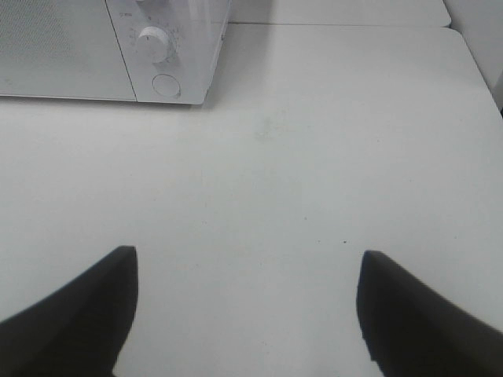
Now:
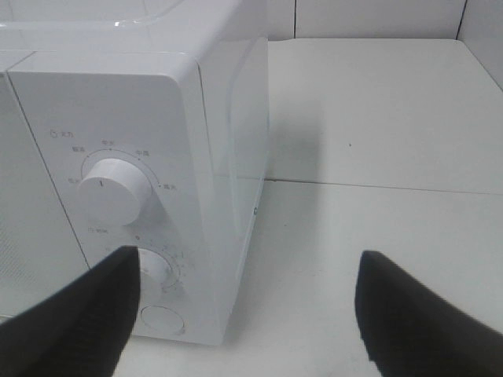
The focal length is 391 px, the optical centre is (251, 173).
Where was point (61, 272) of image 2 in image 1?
[101, 52]
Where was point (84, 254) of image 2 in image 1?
[116, 36]
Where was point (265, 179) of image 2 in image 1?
[229, 22]
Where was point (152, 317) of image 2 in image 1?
[160, 84]
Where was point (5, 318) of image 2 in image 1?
[60, 99]
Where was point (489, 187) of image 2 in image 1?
[391, 21]
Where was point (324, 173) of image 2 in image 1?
[275, 17]
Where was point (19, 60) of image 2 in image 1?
out of view
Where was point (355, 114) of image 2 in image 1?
out of view
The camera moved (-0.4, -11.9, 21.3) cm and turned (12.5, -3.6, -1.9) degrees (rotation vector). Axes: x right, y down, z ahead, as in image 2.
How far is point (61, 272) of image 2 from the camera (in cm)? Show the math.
Same point in image 1: (101, 52)
Lens distortion: small
Without the rotation = (101, 52) rotated by (-12.5, 3.6, 1.9) degrees = (137, 138)
Shift in y = 138 - 272 = -134 px
Pixels from centre = 138 - 173 = -35 px
Depth = (focal length * move down - pixels from centre * move ahead) / shift = (391 * (-11.9) - (-35) * 21.3) / (-134) = (-4652.9 - (-745.5)) / (-134) = -3907.4 / (-134) = 29.2 cm
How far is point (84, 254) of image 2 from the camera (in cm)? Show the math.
Same point in image 1: (116, 36)
Lens distortion: small
Without the rotation = (116, 36) rotated by (-12.5, 3.6, 1.9) degrees = (152, 124)
Shift in y = 124 - 254 = -130 px
Pixels from centre = 124 - 173 = -49 px
Depth = (focal length * move down - pixels from centre * move ahead) / shift = (391 * (-11.9) - (-49) * 21.3) / (-130) = (-4652.9 - (-1043.7)) / (-130) = -3609.2 / (-130) = 27.8 cm
